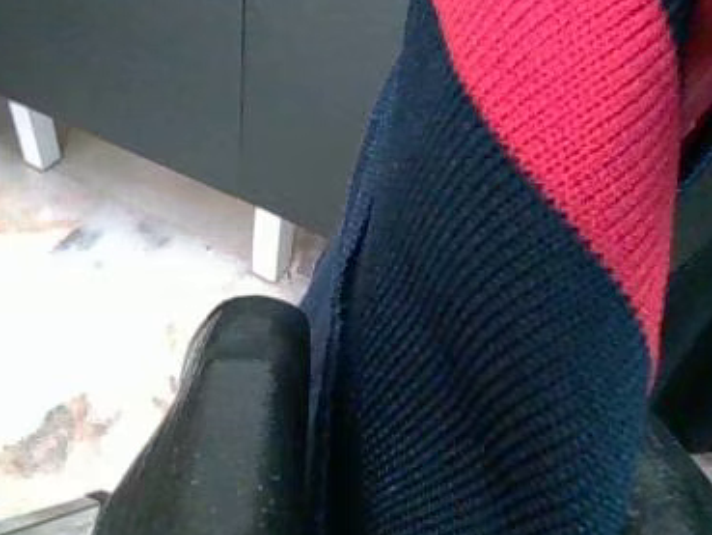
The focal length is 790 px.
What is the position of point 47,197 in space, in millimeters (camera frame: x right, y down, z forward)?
(-433, -97, 1080)

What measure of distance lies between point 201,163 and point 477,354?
794mm

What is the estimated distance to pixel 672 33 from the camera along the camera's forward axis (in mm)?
59

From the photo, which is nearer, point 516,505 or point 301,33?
point 516,505

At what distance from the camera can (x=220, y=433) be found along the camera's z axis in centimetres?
6.2

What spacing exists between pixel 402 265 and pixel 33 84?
2.953 feet

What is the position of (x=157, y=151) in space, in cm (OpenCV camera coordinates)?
(-21.5, -12.5, 83.9)

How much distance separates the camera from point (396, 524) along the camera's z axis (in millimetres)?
63

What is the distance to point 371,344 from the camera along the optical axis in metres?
0.067

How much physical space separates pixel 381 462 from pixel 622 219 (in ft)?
0.090

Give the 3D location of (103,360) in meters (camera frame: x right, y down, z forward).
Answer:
(-0.301, 0.110, 0.917)

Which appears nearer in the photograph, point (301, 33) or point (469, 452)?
point (469, 452)

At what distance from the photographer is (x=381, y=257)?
0.219ft

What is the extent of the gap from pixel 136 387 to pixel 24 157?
17.37 inches

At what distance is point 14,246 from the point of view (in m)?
1.016

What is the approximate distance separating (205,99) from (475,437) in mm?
743

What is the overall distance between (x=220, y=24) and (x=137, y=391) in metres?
0.437

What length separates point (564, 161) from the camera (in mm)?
57

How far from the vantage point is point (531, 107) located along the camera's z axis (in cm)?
5.8

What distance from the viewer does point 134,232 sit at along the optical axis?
105.4 cm
